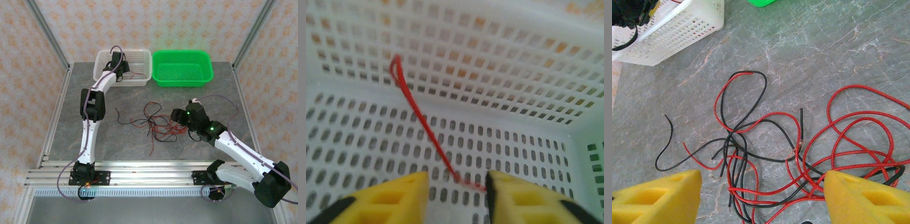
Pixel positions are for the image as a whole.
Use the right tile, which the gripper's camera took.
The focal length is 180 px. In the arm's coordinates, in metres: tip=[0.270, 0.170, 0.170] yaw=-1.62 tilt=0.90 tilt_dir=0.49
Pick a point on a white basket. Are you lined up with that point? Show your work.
White basket: pixel (682, 28)
Spot straight below the gripper: (833, 170)
Error right in the image: about -0.238 m
Error up in the image: about 0.263 m
Image right, in the arm's axes = (cos(yaw), sin(yaw)) = (cos(-1.62), sin(-1.62)) = (-0.049, -0.999)
Image up, in the arm's axes = (-sin(yaw), cos(yaw)) = (0.999, -0.049)
Move = error right * image right + error up * image up = -0.238 * (-0.049, -0.999) + 0.263 * (0.999, -0.049) = (0.274, 0.225) m
Goal = tip + move = (0.270, 0.170) + (0.274, 0.225) = (0.544, 0.395) m
Distance to move = sqrt(0.274^2 + 0.225^2) = 0.355 m
Lined up (within 0.02 m)? 0.355 >= 0.02, so no
